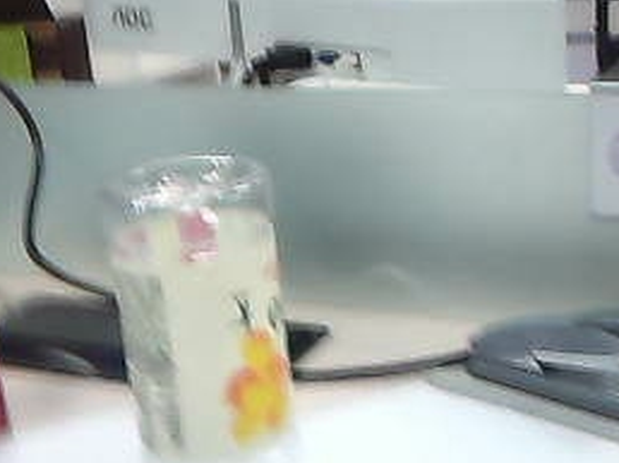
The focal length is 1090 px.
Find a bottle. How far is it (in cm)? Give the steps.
Pixel: (193, 233)
Edges: (136, 401), (289, 382)
Size in pixels = √((289 − 136)² + (401 − 382)²) = 154 px
Real size ≈ 5.9 cm
Depth = focal length × real size / size in pixels = 1090 × 5.9 / 154 = 41.8 cm
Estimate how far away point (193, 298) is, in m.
0.404
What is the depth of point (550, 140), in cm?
70.3
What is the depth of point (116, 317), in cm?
78.9
